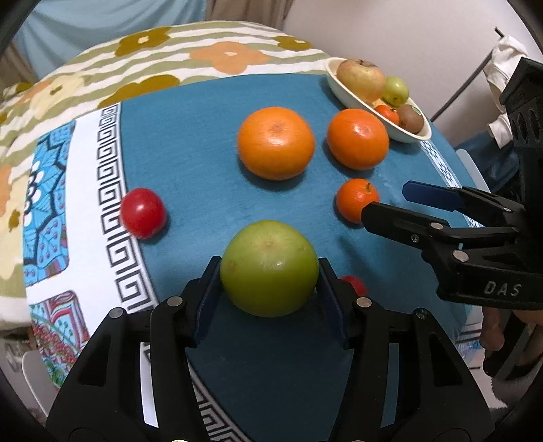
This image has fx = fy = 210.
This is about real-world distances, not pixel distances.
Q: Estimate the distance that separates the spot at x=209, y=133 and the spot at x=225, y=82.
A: 101 mm.
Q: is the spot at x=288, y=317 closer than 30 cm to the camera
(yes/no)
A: Yes.
